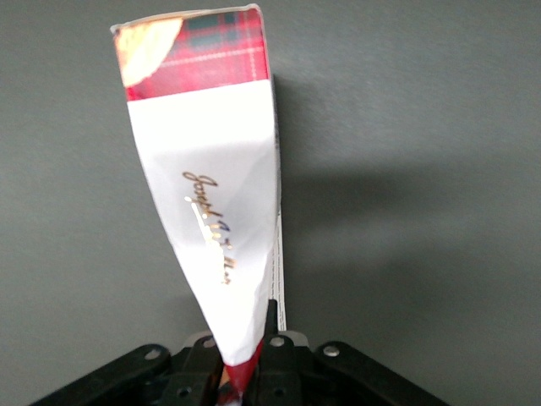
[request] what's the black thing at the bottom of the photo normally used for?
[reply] gripping and holding objects
[request] Is the surface at 238,220 nearer the camera than the surface at 58,268, or is it the reverse?
[reply] surface at 238,220
[request] Who's farther from the camera here, the surface at 174,296 or the box seen at 211,186?
[reply] surface at 174,296
[request] Compare the depth of the surface at 292,363 and the surface at 311,268; which is closer to the camera?
[reply] surface at 292,363
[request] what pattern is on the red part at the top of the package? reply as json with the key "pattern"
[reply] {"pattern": "plaid"}
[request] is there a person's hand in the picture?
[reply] no, there isn't
